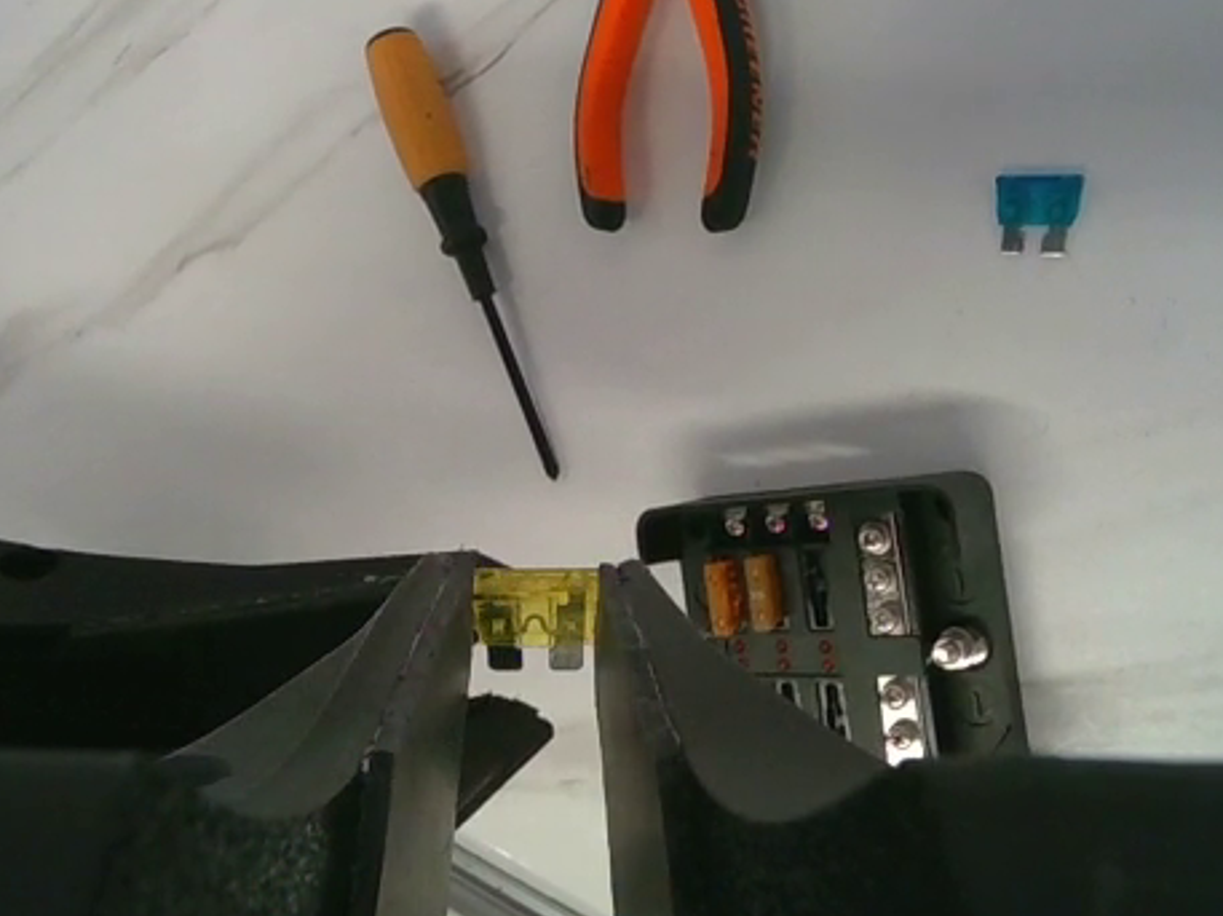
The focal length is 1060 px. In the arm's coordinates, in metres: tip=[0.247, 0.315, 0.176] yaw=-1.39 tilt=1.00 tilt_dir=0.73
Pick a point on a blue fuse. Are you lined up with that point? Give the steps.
Blue fuse: pixel (1031, 199)
Going straight down, the gripper lands at: (524, 578)
Error right in the image ≈ 0.026 m
Error up in the image ≈ 0.070 m
Image right, in the arm's axes = (cos(yaw), sin(yaw)) = (cos(-1.39), sin(-1.39)) = (0.180, -0.984)
Image up, in the arm's axes = (-sin(yaw), cos(yaw)) = (0.984, 0.180)
Move = error right * image right + error up * image up = 0.026 * (0.180, -0.984) + 0.070 * (0.984, 0.180) = (0.074, -0.013) m
Goal = tip + move = (0.247, 0.315) + (0.074, -0.013) = (0.321, 0.302) m
Length of the move = sqrt(0.074^2 + (-0.013)^2) = 0.075 m
Lined up (within 0.02 m)? 0.075 >= 0.02, so no
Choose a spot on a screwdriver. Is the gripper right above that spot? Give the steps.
Screwdriver: pixel (413, 97)
Going straight down, the gripper lands at: (524, 578)
Error right in the image ≈ -0.163 m
Error up in the image ≈ 0.120 m
Image right, in the arm's axes = (cos(yaw), sin(yaw)) = (cos(-1.39), sin(-1.39)) = (0.180, -0.984)
Image up, in the arm's axes = (-sin(yaw), cos(yaw)) = (0.984, 0.180)
Move = error right * image right + error up * image up = -0.163 * (0.180, -0.984) + 0.120 * (0.984, 0.180) = (0.089, 0.182) m
Goal = tip + move = (0.247, 0.315) + (0.089, 0.182) = (0.336, 0.497) m
Length of the move = sqrt(0.089^2 + 0.182^2) = 0.203 m
Lined up (within 0.02 m)? 0.203 >= 0.02, so no
